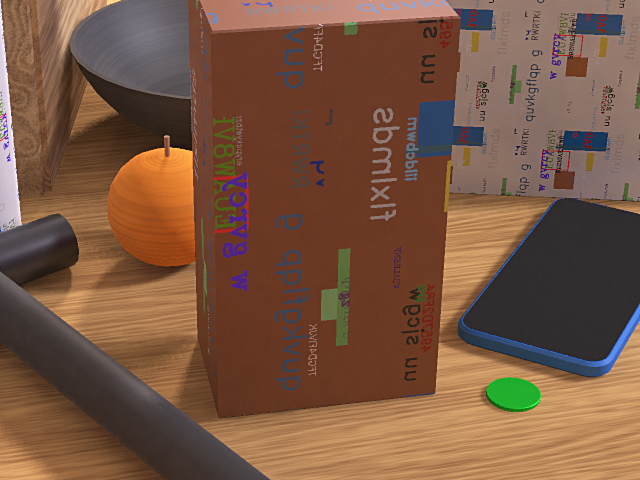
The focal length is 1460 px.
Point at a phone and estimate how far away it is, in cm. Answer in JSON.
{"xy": [564, 291], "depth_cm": 68.2}
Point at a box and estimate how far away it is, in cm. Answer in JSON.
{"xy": [320, 197], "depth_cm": 56.3}
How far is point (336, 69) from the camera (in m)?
0.538
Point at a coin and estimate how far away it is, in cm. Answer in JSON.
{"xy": [513, 394], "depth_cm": 61.9}
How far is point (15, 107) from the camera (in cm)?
74.9
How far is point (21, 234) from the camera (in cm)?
68.4
